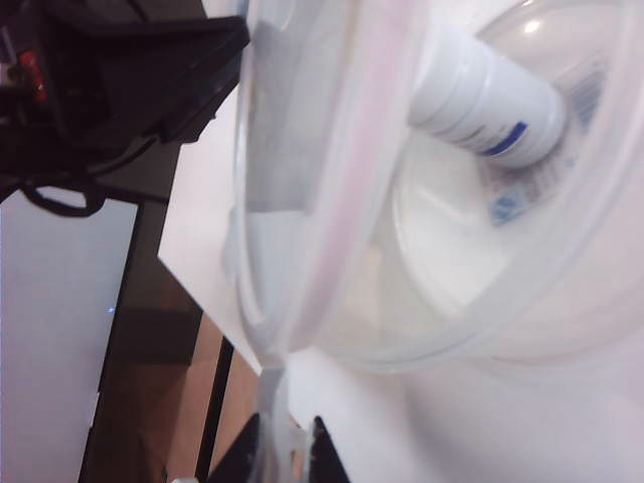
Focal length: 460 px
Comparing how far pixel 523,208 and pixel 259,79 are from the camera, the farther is pixel 259,79.
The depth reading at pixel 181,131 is 9 in.
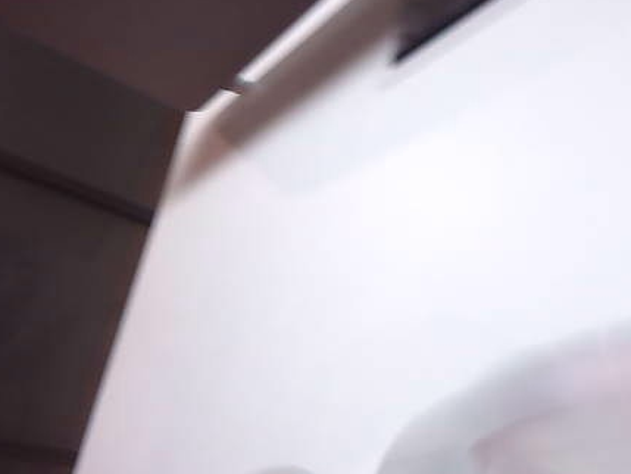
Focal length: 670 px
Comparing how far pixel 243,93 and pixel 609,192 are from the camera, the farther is pixel 243,93.
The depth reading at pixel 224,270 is 27 in.
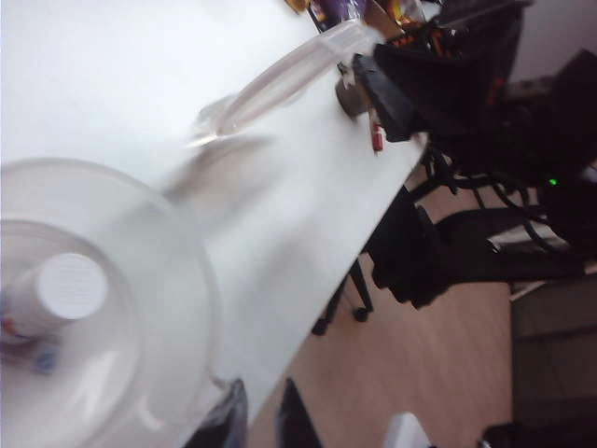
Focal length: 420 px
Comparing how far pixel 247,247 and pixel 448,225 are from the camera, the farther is pixel 448,225.
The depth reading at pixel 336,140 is 26 in.
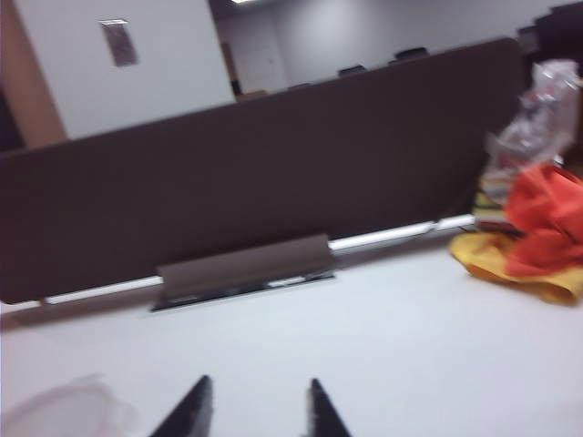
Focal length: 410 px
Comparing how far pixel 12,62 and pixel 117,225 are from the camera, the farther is pixel 12,62.
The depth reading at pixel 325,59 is 152 in.
